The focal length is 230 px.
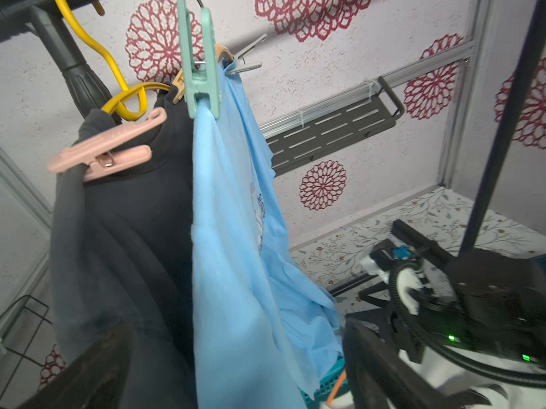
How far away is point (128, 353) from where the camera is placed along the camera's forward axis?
8.3 centimetres

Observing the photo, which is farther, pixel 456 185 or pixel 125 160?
pixel 456 185

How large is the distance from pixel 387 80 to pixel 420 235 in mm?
423

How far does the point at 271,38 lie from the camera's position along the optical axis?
1.661 ft

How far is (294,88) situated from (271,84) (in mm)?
62

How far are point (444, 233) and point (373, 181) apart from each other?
23.7cm

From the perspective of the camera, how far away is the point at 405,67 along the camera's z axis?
0.67 metres

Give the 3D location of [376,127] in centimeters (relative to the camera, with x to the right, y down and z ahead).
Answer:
(24.6, -17.7, 59.6)

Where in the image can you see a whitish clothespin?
(245, 53)

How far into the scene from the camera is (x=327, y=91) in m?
0.62

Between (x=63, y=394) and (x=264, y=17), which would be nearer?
(x=63, y=394)

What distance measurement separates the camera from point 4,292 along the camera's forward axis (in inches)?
14.03

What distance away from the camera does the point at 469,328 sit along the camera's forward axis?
28.6 cm

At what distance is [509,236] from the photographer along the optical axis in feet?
2.29

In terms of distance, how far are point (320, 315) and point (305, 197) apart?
35.1 centimetres

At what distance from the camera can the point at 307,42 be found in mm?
541

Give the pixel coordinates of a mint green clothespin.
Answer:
[200, 76]

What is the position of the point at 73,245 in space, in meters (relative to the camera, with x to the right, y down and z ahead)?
(-0.101, 0.020, 0.104)

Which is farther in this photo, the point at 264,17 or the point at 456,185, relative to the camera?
the point at 456,185
